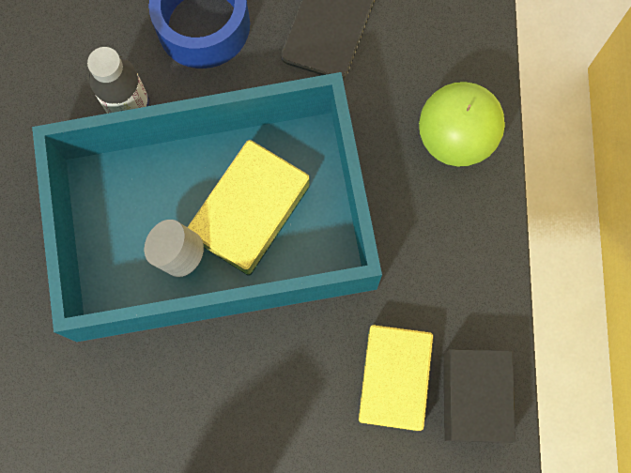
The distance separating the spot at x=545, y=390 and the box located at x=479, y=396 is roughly 98 centimeters.
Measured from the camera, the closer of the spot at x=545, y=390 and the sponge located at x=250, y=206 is the sponge located at x=250, y=206.
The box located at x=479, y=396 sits 78 centimeters from the camera.
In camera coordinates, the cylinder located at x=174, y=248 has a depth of 79 centimeters.
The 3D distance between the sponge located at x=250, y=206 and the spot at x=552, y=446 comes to 108 centimeters.
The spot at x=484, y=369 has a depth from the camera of 79 centimeters.
